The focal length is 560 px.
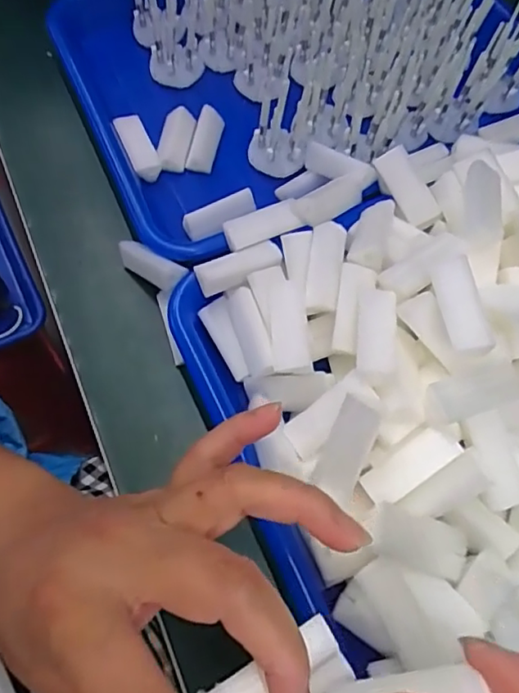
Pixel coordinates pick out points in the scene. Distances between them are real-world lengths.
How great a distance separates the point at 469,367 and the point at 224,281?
126mm

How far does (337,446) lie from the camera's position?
0.858 ft

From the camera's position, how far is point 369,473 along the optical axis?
267 millimetres

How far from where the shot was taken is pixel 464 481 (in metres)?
0.255

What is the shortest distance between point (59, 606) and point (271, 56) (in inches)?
13.74

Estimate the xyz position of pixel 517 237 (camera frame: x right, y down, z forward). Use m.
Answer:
(0.136, -0.059, 0.297)

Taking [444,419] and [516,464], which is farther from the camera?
[516,464]

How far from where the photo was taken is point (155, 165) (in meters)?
0.346

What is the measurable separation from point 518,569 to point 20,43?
0.473 m

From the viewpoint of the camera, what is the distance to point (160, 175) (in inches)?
13.90

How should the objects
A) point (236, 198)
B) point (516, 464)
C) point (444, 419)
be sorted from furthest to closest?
point (236, 198), point (516, 464), point (444, 419)

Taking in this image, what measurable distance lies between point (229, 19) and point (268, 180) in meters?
0.143

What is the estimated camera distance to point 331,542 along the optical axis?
0.188m

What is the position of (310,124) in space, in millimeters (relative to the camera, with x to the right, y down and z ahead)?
(34, -148, 360)

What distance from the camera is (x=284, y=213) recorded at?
1.014 feet

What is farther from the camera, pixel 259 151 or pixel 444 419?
pixel 259 151

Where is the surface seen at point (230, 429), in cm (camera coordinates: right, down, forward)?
(-1.1, 3.1, 21.6)

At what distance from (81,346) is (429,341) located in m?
0.188

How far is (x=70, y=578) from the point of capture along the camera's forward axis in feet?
0.574

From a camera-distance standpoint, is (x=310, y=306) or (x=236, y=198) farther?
(x=236, y=198)

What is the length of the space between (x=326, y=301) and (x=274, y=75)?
187 millimetres

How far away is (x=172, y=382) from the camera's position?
31.0 cm

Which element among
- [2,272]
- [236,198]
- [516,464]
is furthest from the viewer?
[2,272]
